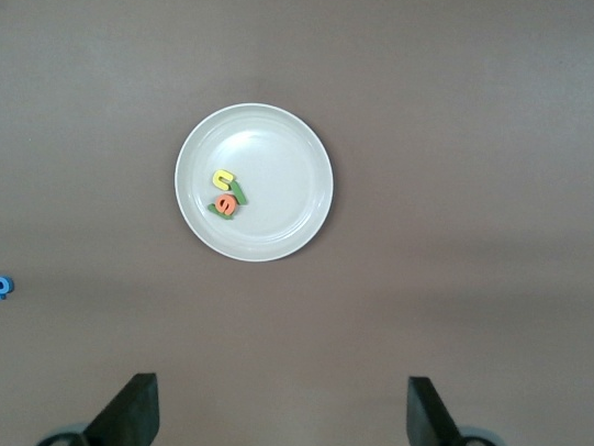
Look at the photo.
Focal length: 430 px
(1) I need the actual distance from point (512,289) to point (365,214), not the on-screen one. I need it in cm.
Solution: 22.7 centimeters
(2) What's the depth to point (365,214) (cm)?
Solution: 56.0 centimeters
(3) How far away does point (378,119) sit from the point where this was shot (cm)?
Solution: 53.8 centimeters
